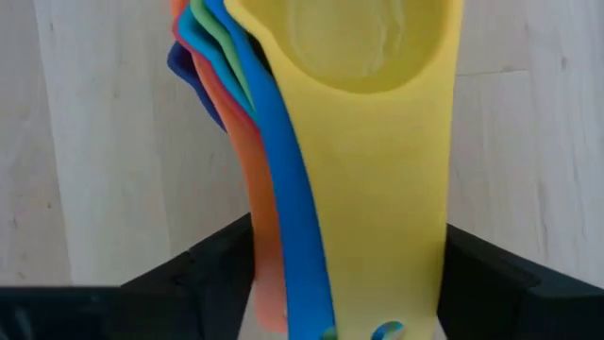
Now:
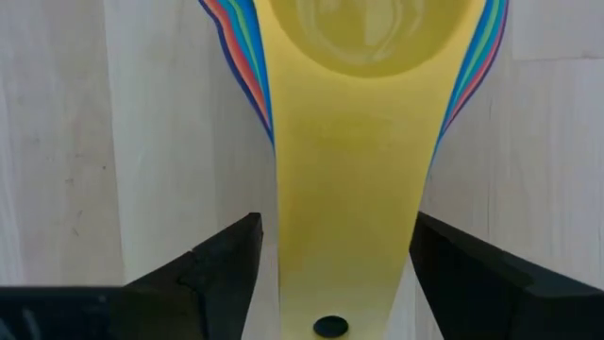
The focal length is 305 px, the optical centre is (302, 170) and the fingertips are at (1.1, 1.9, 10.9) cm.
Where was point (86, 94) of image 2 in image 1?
[26, 135]
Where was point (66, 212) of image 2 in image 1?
[10, 256]
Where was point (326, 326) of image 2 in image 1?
out of view
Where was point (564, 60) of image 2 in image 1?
[485, 75]
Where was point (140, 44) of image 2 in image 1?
[82, 81]
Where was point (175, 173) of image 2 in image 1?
[123, 203]
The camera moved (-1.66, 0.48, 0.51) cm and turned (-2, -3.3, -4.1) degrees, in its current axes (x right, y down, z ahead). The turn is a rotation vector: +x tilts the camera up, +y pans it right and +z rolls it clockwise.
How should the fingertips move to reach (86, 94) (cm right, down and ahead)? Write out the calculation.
Match in image 1: (26, 135)
Lens distortion: small
With the camera's turn undone = (26, 135) rotated by (2, 3.3, 4.1) degrees = (58, 108)
Disparity in x = 58 − 86 = -28 px
Pixels from centre = 58 − 302 = -244 px
Depth = (focal length × move right − pixels from centre × move ahead) / disparity = (305 × (-1.66) − (-244) × 0.51) / (-28) = (-506.3 − (-124.44)) / (-28) = -381.86 / (-28) = 13.6 cm
Right of the camera ≈ -9.8 cm
Down from the camera ≈ -3.4 cm
From the fingertips = (right, down, depth) − fingertips = (-9.8, -3.4, 13.6) − (1.1, 1.9, 10.9) = (-10.9, -5.3, 2.7) cm
Would the fingertips close on that exact spot? no
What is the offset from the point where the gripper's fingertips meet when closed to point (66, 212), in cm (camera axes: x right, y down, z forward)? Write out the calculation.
Match in image 1: (10, 256)
Lens distortion: small
With the camera's turn undone = (10, 256) rotated by (2, 3.3, 4.1) degrees = (39, 221)
Disparity in x = 39 − 66 = -27 px
Pixels from centre = 39 − 302 = -263 px
Depth = (focal length × move right − pixels from centre × move ahead) / disparity = (305 × (-1.66) − (-263) × 0.51) / (-27) = (-506.3 − (-134.13)) / (-27) = -372.17 / (-27) = 13.8 cm
Right of the camera = (x − centre x) × depth / focal length = (66 − 302) × 13.8 / 305 = -10.7 cm
Down from the camera = (y − centre y) × depth / focal length = (212 − 170) × 13.8 / 305 = 1.9 cm
From the fingertips = (right, down, depth) − fingertips = (-10.7, 1.9, 13.8) − (1.1, 1.9, 10.9) = (-11.8, 0.0, 2.9) cm
Would the fingertips close on that exact spot? no
